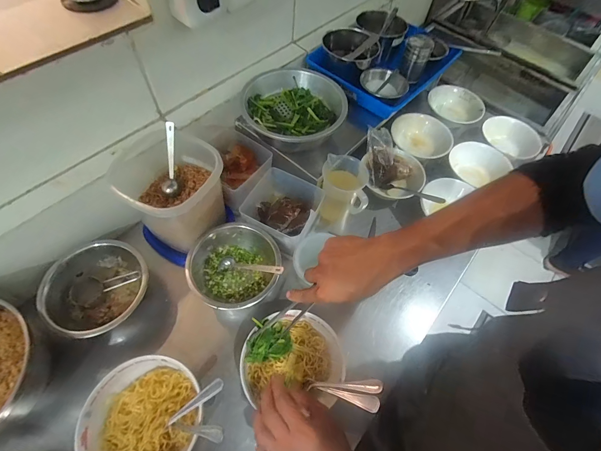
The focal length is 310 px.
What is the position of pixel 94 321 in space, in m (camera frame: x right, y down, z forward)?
(-0.368, 0.170, 0.551)

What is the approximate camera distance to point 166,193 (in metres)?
0.604

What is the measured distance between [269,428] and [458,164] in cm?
74.4

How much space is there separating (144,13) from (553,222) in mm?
675

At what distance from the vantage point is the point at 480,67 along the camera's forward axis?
3.843ft

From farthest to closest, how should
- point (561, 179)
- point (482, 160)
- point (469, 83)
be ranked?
point (469, 83)
point (482, 160)
point (561, 179)

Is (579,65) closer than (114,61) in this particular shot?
No

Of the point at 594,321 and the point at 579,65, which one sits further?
the point at 579,65

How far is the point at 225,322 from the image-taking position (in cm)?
59.3

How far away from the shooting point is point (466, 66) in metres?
1.188

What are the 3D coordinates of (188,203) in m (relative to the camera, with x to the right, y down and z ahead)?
(-0.189, -0.038, 0.522)

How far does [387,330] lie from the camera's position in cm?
61.1

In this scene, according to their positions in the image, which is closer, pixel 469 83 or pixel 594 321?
pixel 594 321

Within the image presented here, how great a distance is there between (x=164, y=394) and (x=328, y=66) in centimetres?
78.9

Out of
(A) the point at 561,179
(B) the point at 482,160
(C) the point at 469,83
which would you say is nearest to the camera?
(A) the point at 561,179

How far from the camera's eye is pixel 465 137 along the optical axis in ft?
2.961

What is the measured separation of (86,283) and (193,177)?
0.278 metres

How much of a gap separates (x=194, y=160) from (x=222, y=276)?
0.237 metres

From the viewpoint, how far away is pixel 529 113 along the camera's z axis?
1.123m

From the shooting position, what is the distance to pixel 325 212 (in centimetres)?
71.2

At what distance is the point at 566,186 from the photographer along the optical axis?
377 mm

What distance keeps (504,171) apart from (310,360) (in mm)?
679

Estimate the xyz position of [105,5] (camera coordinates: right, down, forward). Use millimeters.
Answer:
(-317, -357, 502)
